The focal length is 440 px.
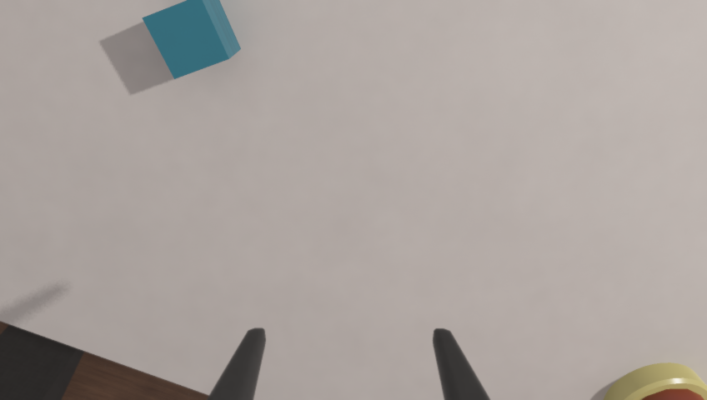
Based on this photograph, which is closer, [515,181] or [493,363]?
[515,181]

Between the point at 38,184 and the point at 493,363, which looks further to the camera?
the point at 493,363

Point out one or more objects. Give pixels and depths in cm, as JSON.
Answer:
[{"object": "block", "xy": [193, 36], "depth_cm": 22.4}]

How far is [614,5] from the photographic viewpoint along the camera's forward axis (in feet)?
0.83

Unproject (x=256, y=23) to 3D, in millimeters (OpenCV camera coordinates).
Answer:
(-56, -102, 252)

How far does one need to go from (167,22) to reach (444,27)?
0.15m

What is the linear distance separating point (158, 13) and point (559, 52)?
0.746 ft

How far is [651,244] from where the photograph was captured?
1.100 ft

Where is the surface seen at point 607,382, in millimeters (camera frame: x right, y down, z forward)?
(238, 172, 409)

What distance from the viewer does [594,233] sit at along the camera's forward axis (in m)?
0.33

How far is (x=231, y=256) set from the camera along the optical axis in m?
0.33

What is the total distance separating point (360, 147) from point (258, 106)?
7.1 centimetres

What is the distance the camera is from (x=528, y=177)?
30.5 cm

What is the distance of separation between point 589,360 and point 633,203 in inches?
6.36

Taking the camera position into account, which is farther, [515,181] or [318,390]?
[318,390]

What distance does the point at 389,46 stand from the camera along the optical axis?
26.0 cm

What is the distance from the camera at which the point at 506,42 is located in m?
0.26

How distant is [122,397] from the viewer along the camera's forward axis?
156.2 cm
